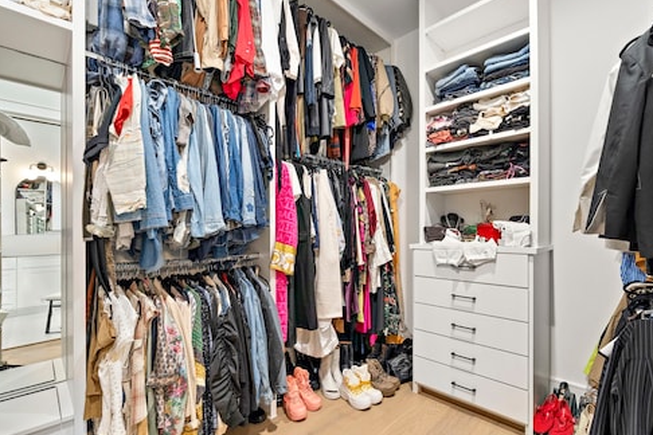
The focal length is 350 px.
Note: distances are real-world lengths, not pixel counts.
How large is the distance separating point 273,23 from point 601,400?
2055 millimetres

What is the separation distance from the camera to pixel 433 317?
203cm

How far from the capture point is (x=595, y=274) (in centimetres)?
180

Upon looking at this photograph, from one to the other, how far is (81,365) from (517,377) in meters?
1.89

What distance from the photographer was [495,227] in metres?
1.92

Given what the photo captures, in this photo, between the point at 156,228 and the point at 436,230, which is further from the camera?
the point at 436,230

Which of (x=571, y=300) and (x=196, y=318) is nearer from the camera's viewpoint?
(x=196, y=318)

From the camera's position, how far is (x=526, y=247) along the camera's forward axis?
5.52 ft

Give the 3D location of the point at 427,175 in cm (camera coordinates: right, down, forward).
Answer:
(67, -27, 226)

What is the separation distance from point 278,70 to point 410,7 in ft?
4.12

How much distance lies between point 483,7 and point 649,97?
4.14ft

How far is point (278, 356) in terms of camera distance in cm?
172

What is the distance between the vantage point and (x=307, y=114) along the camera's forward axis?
2.11 m

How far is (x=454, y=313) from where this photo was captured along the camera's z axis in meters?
1.92

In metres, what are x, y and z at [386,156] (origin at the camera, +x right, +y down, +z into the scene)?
(0.49, -0.48, 2.78)

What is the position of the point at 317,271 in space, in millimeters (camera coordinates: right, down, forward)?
(-46, 322, 2026)

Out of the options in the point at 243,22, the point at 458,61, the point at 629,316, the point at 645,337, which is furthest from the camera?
the point at 458,61

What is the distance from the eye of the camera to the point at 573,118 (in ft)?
6.18

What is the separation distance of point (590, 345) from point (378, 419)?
122cm

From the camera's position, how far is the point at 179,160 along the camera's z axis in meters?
1.48

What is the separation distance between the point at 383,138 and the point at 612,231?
1651 millimetres

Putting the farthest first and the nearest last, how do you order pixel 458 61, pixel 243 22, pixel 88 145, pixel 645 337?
pixel 458 61, pixel 243 22, pixel 88 145, pixel 645 337
